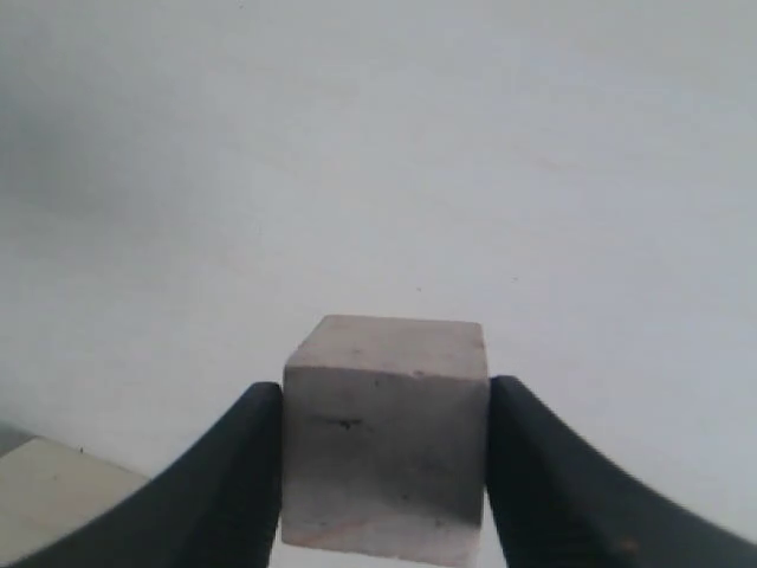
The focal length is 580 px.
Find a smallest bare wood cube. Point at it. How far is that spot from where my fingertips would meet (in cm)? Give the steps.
Where the fingertips would meet: at (384, 425), depth ≈ 12.0 cm
Smallest bare wood cube: at (387, 393), depth ≈ 10.2 cm
Ahead = object depth - fingertip depth = 10.2 - 12.0 = -1.8 cm
Right of the fingertips ≈ 0.0 cm
Down from the fingertips ≈ -1.1 cm
Straight-line distance = sqrt(ahead^2 + right^2 + down^2) = sqrt((-1.8)^2 + 0.0^2 + (-1.1)^2) = 2.1 cm
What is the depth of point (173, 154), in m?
0.24
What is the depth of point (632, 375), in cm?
23.2
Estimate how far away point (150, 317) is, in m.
0.25
